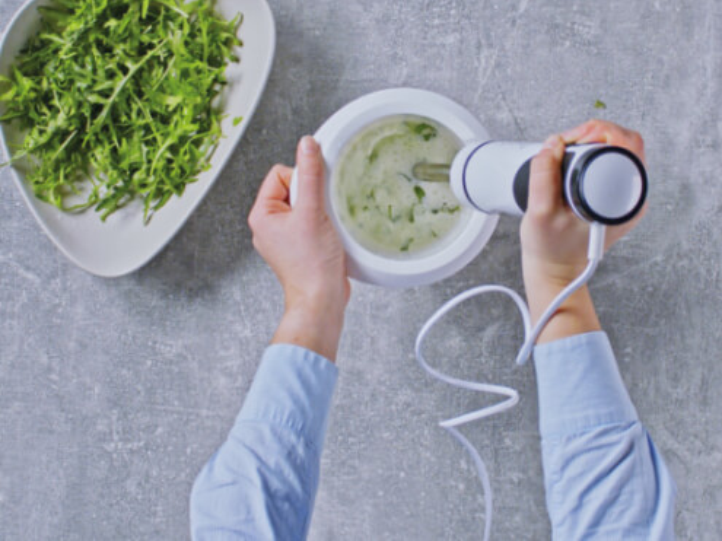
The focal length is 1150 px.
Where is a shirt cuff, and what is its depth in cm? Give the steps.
Position in the image: (579, 385)
Endpoints: (569, 337), (588, 429)
Span in the image = sqrt((588 - 569)^2 + (429 - 337)^2) = 94 px
True span: about 8.2 cm
Depth = focal length * true span / span in the image = 1150 * 8.2 / 94 = 100.3 cm
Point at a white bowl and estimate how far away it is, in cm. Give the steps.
Position in the image: (455, 239)
Endpoints: (382, 91), (426, 283)
Span in the image = sqrt((426 - 382)^2 + (283 - 91)^2) = 197 px
True span: about 17.8 cm
Depth = focal length * true span / span in the image = 1150 * 17.8 / 197 = 103.9 cm
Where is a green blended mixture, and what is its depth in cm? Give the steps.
Position in the image: (396, 187)
Endpoints: (393, 257), (400, 115)
Span in the image = sqrt((400 - 393)^2 + (257 - 115)^2) = 142 px
True span: about 13.1 cm
Depth = focal length * true span / span in the image = 1150 * 13.1 / 142 = 106.1 cm
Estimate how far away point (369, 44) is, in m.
1.20
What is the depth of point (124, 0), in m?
1.15
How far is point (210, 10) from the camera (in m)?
1.17
